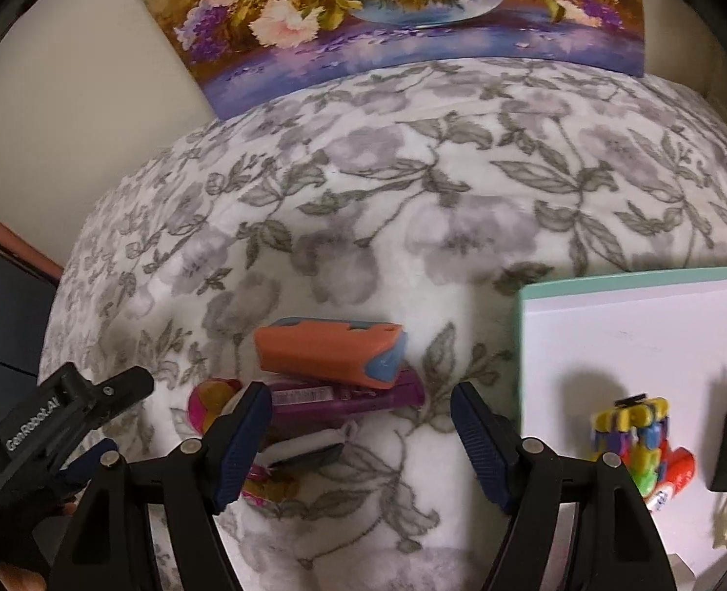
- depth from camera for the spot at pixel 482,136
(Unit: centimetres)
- 18.5 cm
